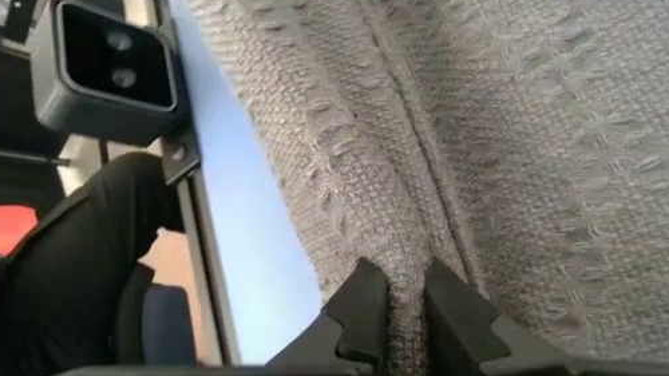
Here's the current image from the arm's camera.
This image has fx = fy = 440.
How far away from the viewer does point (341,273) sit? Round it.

approximately 10 cm

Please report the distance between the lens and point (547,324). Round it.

approximately 11 cm

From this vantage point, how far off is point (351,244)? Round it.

approximately 10 cm

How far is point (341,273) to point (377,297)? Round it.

approximately 2 cm

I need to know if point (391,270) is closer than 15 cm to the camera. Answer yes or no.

yes

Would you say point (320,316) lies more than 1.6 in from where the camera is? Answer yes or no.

yes

